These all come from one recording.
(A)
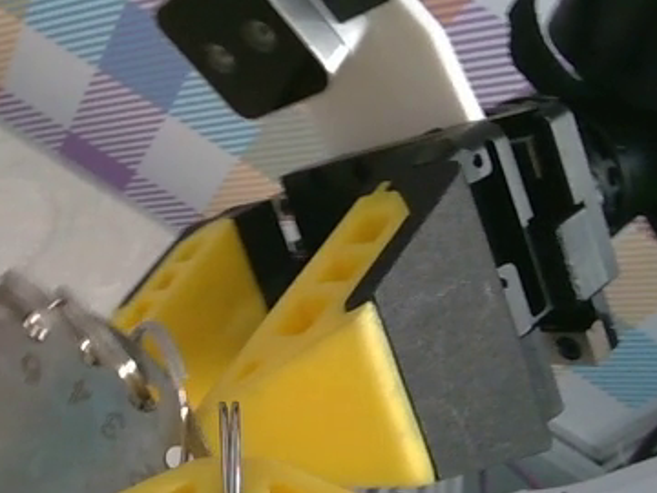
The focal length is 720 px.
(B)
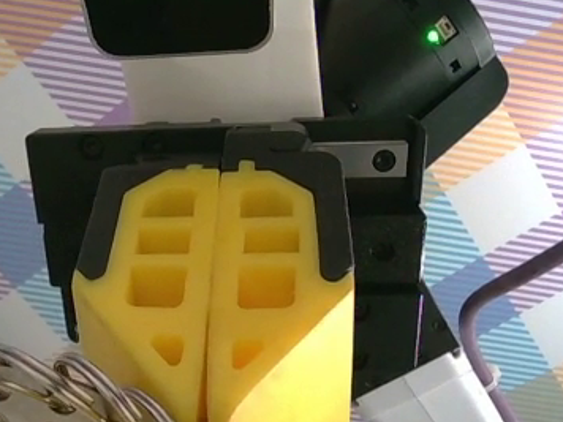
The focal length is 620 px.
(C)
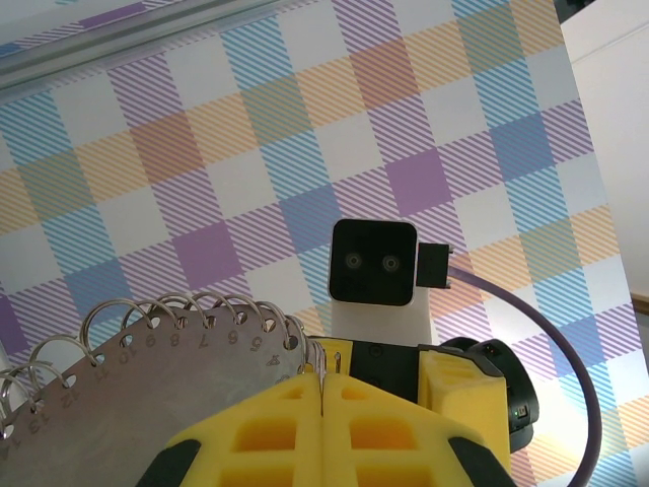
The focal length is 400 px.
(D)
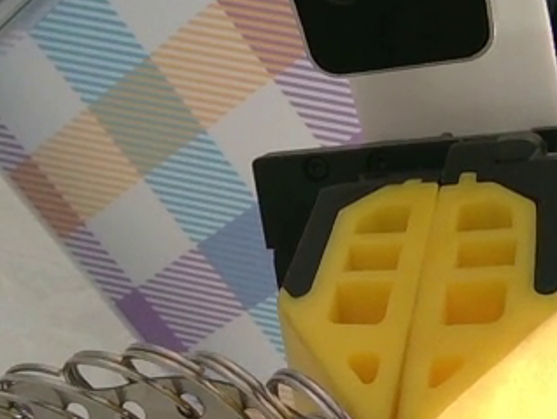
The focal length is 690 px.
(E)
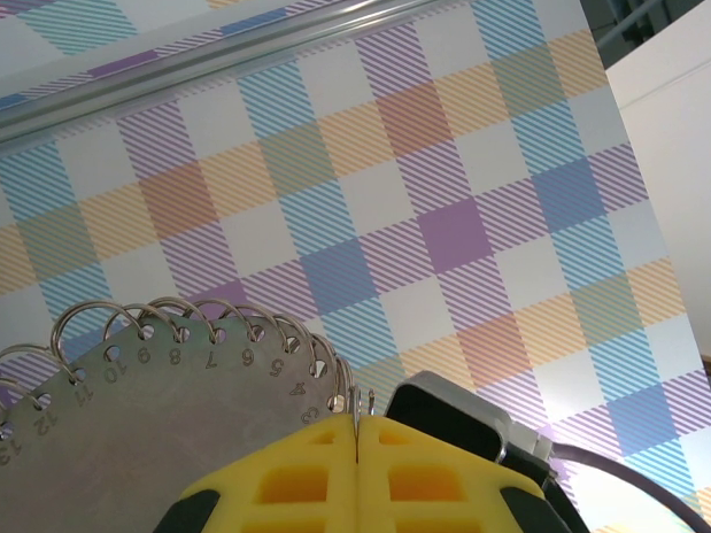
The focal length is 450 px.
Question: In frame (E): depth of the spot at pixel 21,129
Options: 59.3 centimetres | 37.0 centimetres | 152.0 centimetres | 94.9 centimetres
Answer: 59.3 centimetres

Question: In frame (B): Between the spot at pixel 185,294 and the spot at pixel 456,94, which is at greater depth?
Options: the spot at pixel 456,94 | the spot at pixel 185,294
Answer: the spot at pixel 456,94

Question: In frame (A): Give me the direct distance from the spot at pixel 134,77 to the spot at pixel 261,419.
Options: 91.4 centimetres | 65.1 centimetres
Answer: 65.1 centimetres

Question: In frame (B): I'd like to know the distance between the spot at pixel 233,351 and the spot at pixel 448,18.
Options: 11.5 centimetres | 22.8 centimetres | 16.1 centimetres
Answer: 16.1 centimetres

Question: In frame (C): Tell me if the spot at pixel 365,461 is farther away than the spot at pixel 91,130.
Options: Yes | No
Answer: No

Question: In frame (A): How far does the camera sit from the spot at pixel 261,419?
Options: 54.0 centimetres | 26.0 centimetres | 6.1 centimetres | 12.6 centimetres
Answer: 12.6 centimetres

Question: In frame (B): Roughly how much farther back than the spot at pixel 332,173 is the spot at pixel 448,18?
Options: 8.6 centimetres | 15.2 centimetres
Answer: 8.6 centimetres

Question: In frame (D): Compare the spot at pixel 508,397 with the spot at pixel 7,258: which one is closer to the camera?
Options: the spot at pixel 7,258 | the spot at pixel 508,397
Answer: the spot at pixel 508,397

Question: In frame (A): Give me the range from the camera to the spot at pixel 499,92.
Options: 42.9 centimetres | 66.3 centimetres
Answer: 66.3 centimetres

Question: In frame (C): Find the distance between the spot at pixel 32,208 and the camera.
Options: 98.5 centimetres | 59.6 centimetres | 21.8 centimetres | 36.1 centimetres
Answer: 59.6 centimetres

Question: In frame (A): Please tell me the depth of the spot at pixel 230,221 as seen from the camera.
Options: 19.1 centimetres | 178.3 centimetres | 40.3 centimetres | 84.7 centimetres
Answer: 19.1 centimetres

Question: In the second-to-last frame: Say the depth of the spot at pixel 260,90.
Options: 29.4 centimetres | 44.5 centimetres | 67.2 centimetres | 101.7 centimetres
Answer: 67.2 centimetres

